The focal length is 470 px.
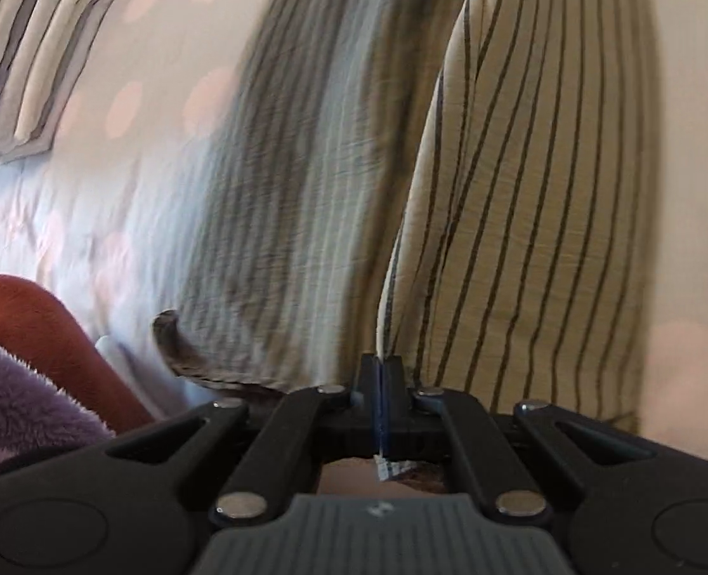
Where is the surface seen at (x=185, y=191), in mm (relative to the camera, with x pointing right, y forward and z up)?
(-151, 402, 84)

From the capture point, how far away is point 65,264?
48.3 centimetres

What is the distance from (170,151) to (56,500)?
424 mm

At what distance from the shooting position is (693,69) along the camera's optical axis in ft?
0.74

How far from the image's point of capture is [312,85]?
0.31m

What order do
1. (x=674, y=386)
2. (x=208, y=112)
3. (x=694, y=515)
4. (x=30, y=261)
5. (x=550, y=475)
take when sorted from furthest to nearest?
(x=30, y=261) > (x=208, y=112) > (x=674, y=386) > (x=550, y=475) > (x=694, y=515)

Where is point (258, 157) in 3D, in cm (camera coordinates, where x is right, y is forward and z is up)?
(-6.8, 32.4, 9.1)

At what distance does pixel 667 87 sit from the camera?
9.06 inches

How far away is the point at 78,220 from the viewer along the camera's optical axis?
484 mm

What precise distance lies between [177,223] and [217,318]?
0.12m

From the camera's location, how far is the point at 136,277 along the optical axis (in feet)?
1.37

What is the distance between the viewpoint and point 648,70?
21.9 centimetres

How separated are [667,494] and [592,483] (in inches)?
0.45

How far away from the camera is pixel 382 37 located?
0.929 feet

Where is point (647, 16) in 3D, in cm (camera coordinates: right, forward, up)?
(18.5, 22.4, 17.0)

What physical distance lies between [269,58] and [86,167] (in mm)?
306

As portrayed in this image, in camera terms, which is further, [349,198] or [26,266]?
[26,266]

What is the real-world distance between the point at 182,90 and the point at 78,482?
459mm

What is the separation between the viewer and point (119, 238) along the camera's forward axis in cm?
43.9

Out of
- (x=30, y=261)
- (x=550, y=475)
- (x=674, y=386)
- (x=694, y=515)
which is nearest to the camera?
(x=694, y=515)

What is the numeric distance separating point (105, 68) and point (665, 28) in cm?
63.2

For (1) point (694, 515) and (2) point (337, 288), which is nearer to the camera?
(1) point (694, 515)

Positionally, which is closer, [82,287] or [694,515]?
[694,515]
